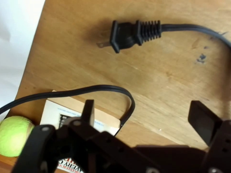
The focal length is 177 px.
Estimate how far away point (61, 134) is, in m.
0.111
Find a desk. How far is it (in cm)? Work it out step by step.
Pixel: (157, 77)
Opposite edges: (23, 74), (230, 74)
Size in the image = 230 - 23 = 207 px
Real size: about 24.3 cm
Depth = focal length * real size / size in the image = 177 * 24.3 / 207 = 20.8 cm
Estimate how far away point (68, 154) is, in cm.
11.5
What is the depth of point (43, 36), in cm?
19.5
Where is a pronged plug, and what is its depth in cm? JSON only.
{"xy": [127, 36], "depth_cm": 15.2}
